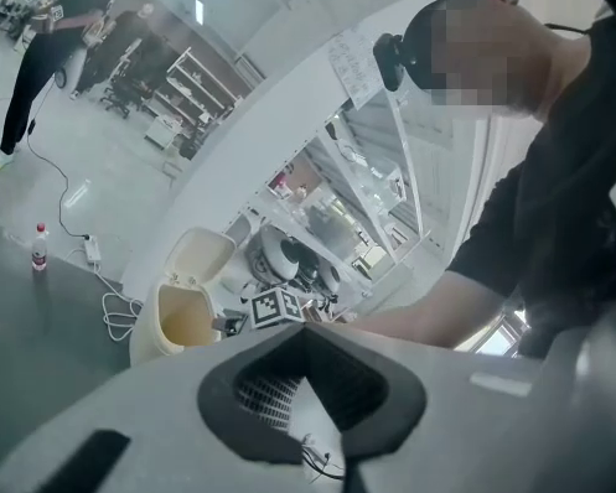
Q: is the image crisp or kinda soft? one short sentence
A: It's fairly soft and hazy, with little fine detail in the background.
Q: Is pixel (360, 188) out past 3 meters from the camera? Yes or no?
A: No.
Q: Which is farther from the spot the photo was taken from, pixel (303, 211) or pixel (419, 136)?
A: Pixel (419, 136).
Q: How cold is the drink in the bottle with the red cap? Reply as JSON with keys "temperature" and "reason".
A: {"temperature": null, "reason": "can't tell a drink's temperature from a photo"}
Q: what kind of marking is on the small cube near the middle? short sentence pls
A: It has black-and-white square fiducial-style markers on its faces.
Q: Pixel (250, 139) further away than pixel (464, 192)? Yes or no?
A: No.
Q: Of pixel (165, 291) and the bin at (184, 317), which one is farther from the camera?
A: The bin at (184, 317).
